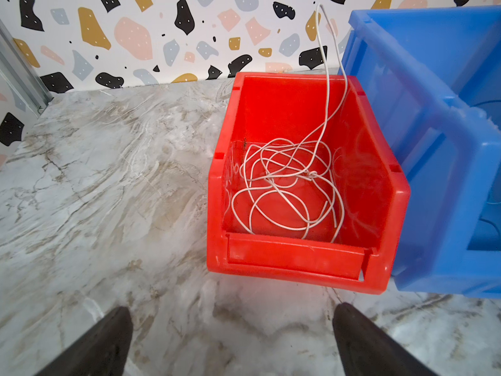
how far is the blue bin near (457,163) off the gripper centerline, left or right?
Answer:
11.7 centimeters to the right.
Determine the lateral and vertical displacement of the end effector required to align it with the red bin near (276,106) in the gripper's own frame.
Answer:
4.9 centimeters to the right; 6.5 centimeters up.
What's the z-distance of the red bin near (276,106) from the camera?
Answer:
23.0 centimeters.
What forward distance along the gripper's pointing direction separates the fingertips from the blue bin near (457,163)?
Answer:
4.2 centimeters.
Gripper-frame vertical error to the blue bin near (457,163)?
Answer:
5.3 centimeters up.
